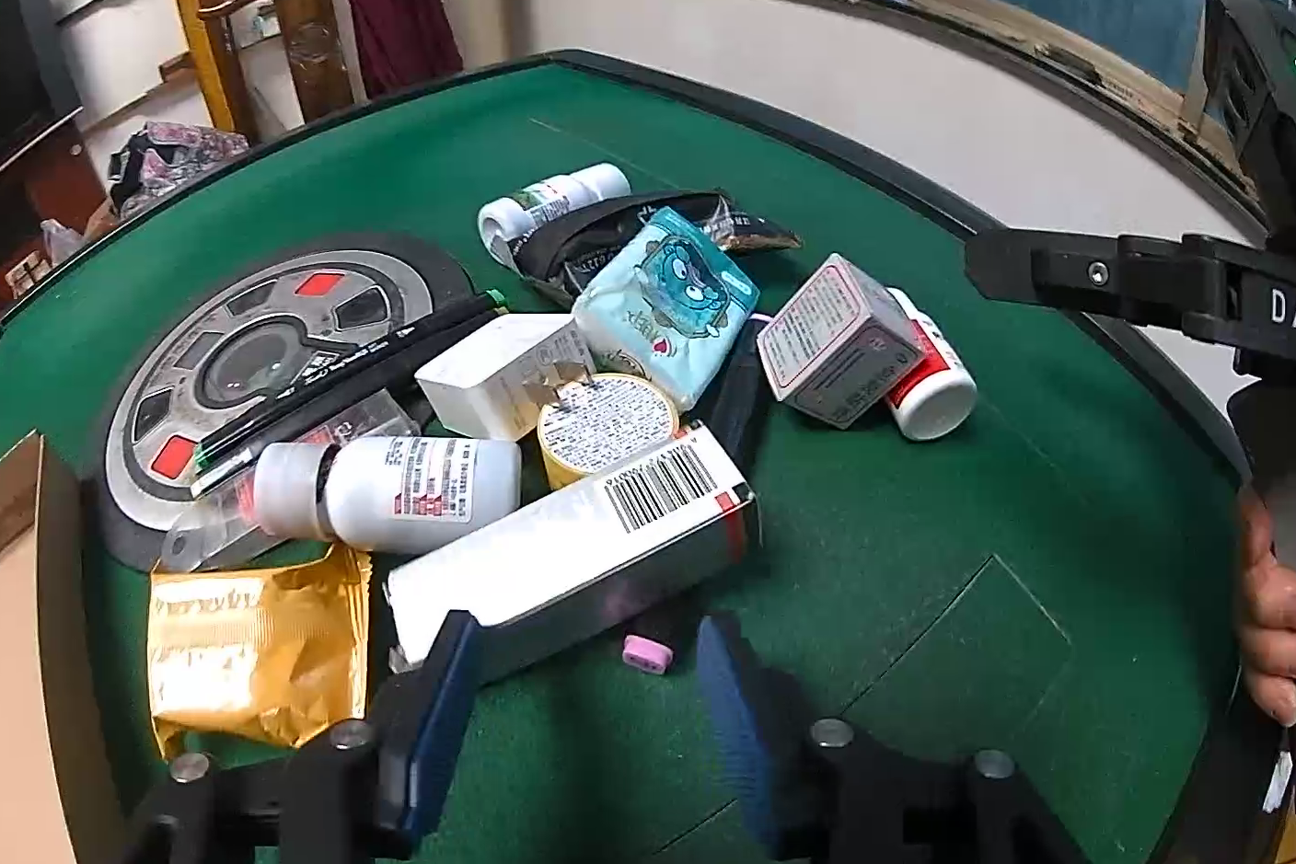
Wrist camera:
Prompt: Camera-wise, the cardboard box at <841, 340> or the yellow packet, which is closer?
Response: yellow packet

Prompt: Is the long box at <611, 545>'s width under 1.9 centimeters? Return a boolean.
Response: false

Prompt: What is the true length of the long box at <611, 545>, not its size in pixels in cm?
Response: 9.7

Prompt: The yellow packet at <263, 652> is how far from the long box at <611, 545> in cm?
Response: 10.0

